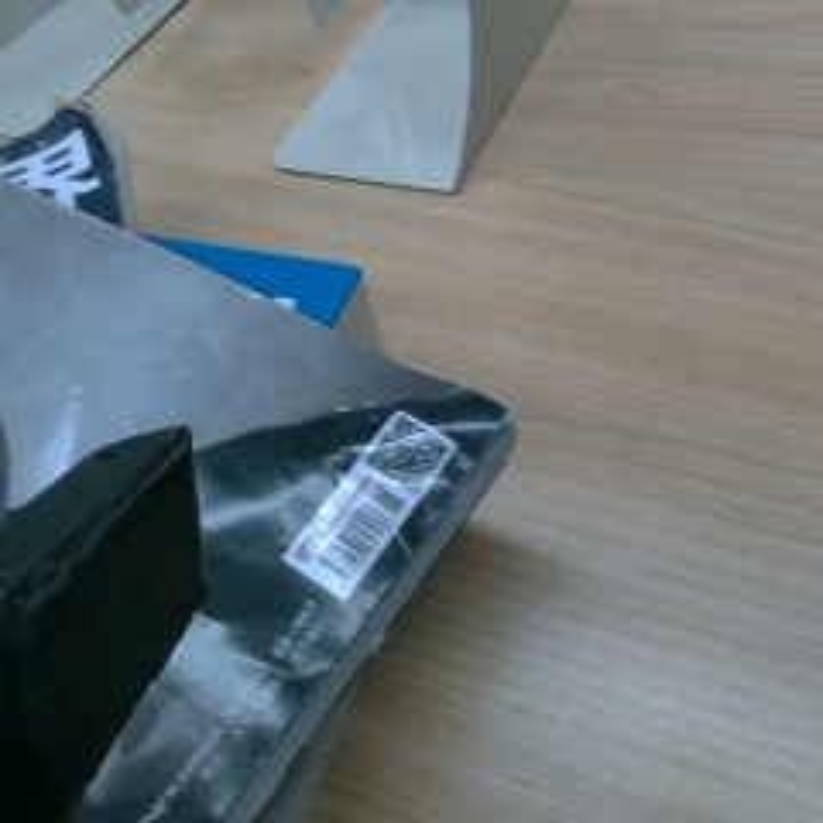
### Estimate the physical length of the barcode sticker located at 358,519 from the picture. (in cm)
About 4 cm.

